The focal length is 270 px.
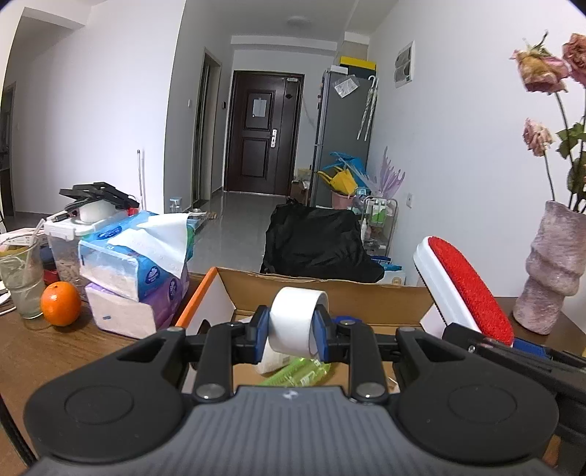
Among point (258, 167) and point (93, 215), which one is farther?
point (258, 167)

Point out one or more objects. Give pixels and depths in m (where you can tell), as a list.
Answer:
- white tape roll (297, 320): 0.126 m
- open cardboard box (330, 289)

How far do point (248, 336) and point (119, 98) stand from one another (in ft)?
9.659

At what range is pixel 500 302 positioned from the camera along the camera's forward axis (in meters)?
0.461

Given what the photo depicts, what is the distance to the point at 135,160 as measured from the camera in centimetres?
226.4

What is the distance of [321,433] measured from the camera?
4.6cm

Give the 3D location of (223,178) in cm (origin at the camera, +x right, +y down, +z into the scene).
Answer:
(-118.1, -113.1, 451.5)

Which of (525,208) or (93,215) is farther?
(525,208)

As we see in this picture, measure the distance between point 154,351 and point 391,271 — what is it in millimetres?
1650

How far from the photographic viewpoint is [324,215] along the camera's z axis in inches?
57.28

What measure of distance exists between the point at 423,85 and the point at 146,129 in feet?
7.735

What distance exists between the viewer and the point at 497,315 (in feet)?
0.508

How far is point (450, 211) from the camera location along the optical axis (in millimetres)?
1180

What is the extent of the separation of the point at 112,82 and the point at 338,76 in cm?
233.6

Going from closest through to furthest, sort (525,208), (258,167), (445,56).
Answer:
(525,208) < (445,56) < (258,167)

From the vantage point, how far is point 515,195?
0.722 m

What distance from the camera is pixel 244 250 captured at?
2455 mm

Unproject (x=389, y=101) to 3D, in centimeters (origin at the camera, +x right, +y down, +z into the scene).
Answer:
(87.4, -128.3, 212.0)
